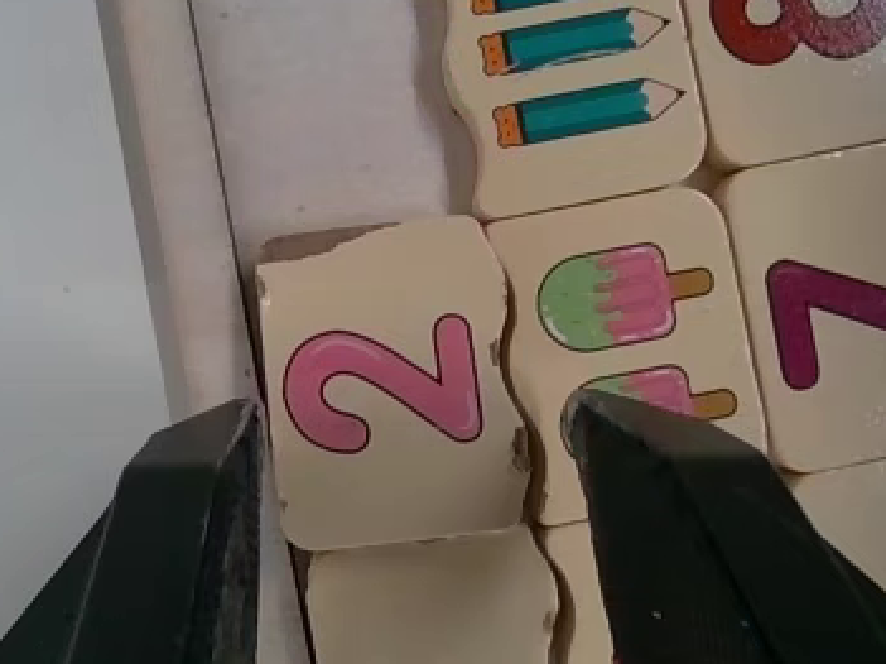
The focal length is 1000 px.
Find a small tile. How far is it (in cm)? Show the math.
Location: (395, 427)
Edges: (372, 231), (410, 539)
Span in pixels = sqrt((410 - 372)^2 + (539 - 231)^2) = 310 px
Actual span ≈ 3.5 cm
Depth = focal length * actual span / span in pixels = 1000 * 3.5 / 310 = 11.3 cm
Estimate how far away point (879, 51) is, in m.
0.115
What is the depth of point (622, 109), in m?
0.115
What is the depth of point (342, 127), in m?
0.118
